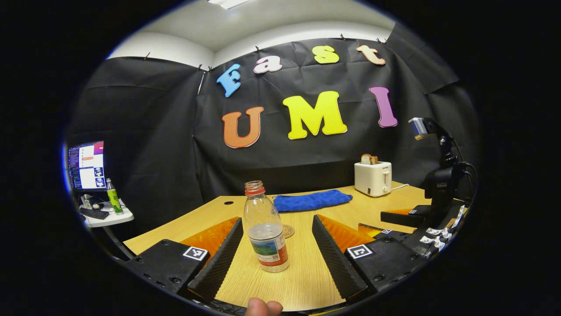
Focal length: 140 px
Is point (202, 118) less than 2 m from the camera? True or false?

true

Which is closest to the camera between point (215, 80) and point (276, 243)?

point (276, 243)

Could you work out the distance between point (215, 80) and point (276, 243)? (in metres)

1.246 m

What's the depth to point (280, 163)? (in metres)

0.719 m

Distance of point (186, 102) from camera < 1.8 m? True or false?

true

